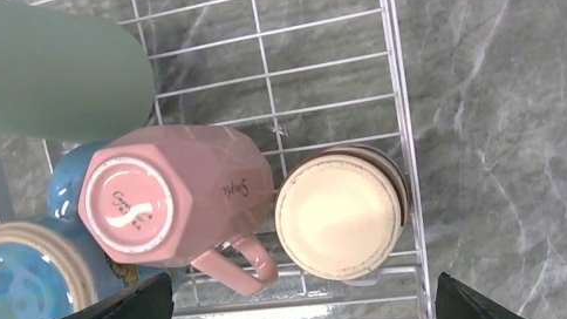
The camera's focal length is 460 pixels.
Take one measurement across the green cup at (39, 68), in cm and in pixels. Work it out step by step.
Actual size ~ 6.9 cm
Edges: (30, 135), (48, 10)
Apparent size = sqrt((48 - 30)**2 + (135 - 10)**2) = 126 px
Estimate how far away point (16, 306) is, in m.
0.238
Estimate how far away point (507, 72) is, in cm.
32.7
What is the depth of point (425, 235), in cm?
35.8
